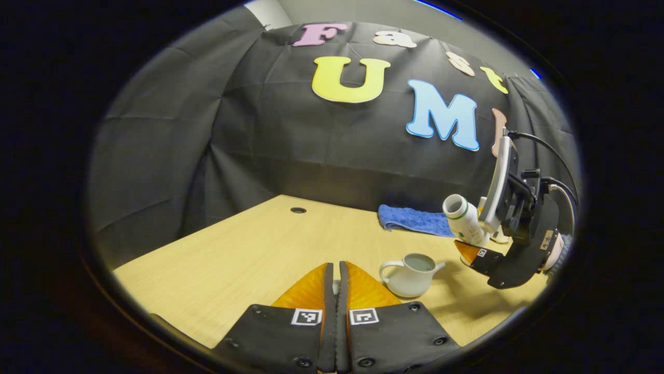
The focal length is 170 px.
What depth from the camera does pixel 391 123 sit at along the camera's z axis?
61.0 cm

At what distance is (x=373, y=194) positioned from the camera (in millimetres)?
674

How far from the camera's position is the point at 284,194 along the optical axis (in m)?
0.742

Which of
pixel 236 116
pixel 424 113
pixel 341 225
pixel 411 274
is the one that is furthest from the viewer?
pixel 236 116

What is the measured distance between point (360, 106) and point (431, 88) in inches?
15.59

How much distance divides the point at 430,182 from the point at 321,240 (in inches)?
20.96

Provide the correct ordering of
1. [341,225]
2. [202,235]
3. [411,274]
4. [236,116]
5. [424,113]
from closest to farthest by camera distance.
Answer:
[411,274]
[202,235]
[341,225]
[424,113]
[236,116]

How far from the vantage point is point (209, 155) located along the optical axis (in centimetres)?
66.5

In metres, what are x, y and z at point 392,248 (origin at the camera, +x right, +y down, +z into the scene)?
(0.161, 0.179, 0.391)

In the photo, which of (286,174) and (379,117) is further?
(286,174)

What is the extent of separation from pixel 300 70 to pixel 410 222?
0.913 metres

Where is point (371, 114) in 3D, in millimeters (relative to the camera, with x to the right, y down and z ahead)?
(165, -361, 617)

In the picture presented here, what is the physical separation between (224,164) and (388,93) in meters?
0.870

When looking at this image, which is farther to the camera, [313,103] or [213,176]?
[213,176]

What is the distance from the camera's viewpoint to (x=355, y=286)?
96 mm

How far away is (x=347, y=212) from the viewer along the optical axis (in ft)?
2.140

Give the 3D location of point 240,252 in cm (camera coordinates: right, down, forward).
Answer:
(-18.1, 14.3, 26.8)

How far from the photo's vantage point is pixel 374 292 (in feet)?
0.283

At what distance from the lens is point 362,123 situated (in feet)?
2.060

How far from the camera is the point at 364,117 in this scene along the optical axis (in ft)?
2.043

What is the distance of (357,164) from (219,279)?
62.0 cm

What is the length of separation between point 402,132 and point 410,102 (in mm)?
181

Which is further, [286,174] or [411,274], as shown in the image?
[286,174]
